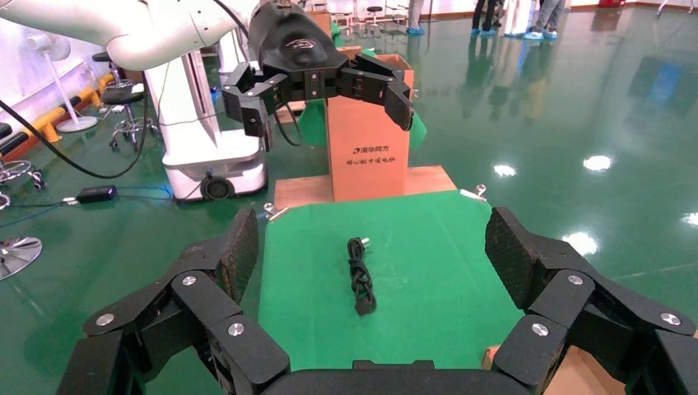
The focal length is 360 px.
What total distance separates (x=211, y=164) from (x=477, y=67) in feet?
6.155

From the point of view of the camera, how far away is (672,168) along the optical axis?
1160mm

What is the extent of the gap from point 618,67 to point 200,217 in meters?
2.532

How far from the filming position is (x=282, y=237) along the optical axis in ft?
2.829

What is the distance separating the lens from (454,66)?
232.9cm

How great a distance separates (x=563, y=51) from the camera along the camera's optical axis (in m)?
2.601

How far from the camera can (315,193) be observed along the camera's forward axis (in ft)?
3.603

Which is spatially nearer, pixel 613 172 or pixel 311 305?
pixel 311 305

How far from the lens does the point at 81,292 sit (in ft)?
2.790

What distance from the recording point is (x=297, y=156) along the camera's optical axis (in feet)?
4.551

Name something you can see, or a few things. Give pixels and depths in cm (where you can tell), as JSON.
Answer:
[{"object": "bundled power cord", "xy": [361, 280]}, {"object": "tall carton", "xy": [368, 139], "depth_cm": 92.4}]

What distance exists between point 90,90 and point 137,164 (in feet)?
4.266

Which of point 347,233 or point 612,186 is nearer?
point 347,233

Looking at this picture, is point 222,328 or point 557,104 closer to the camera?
point 222,328

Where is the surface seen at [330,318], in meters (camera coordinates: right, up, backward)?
(-0.039, -0.216, -0.664)

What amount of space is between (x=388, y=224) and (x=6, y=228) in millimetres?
1156

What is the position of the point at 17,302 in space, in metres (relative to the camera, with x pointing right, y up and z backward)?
(-0.776, -0.235, -0.828)

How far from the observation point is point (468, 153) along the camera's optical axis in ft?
4.253
